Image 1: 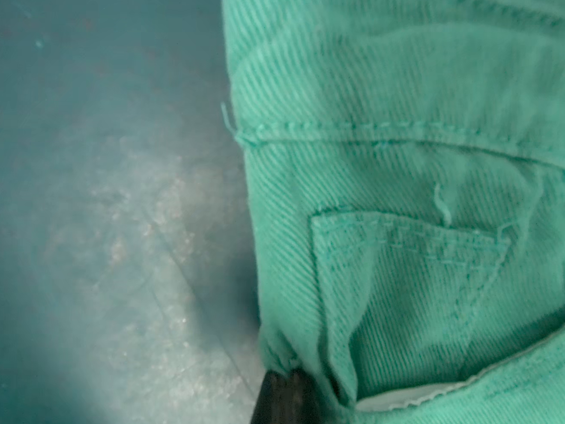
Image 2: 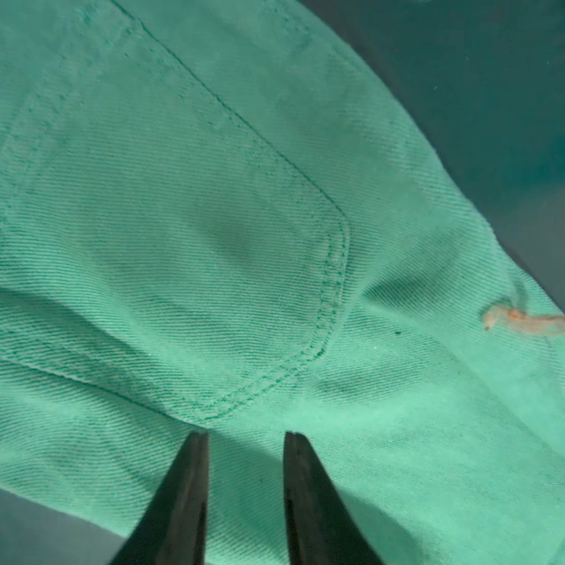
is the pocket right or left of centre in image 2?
Left

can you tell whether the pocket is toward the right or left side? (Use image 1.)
Right

